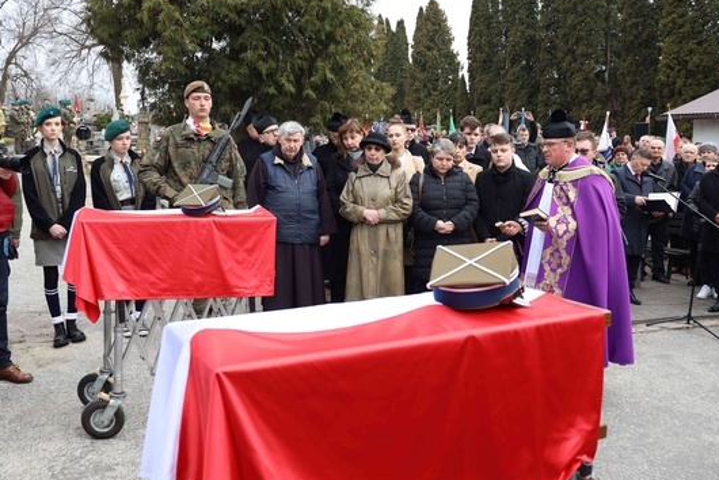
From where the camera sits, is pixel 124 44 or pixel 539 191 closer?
pixel 539 191

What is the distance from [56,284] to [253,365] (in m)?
5.09

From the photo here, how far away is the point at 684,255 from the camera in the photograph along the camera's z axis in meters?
9.78

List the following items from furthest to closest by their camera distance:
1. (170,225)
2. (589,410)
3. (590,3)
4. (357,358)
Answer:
(590,3), (170,225), (589,410), (357,358)

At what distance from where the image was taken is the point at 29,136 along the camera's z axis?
20.1 m

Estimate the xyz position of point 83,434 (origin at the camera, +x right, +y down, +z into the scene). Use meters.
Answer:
(-1.81, 1.28, 4.52)

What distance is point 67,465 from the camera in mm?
4077

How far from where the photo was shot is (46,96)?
180 ft

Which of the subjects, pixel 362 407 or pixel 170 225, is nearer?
pixel 362 407

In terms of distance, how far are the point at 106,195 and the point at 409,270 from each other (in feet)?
9.78

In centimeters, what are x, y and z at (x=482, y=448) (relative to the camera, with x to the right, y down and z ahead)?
(41, 70, 235)

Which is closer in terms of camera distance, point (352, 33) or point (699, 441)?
point (699, 441)

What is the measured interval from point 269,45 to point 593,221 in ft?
26.2

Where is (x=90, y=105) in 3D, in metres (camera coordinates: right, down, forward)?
(-15.18, -7.61, 39.15)

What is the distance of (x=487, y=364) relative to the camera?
2305 mm

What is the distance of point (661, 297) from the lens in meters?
8.92

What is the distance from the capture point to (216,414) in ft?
6.19

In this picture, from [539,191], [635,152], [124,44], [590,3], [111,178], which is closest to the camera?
[539,191]

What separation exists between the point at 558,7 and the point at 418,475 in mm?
41707

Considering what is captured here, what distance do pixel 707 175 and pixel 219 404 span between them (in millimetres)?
7875

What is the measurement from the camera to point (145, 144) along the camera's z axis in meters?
19.7

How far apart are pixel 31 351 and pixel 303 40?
24.3 feet

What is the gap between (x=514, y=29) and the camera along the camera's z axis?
43.6 meters
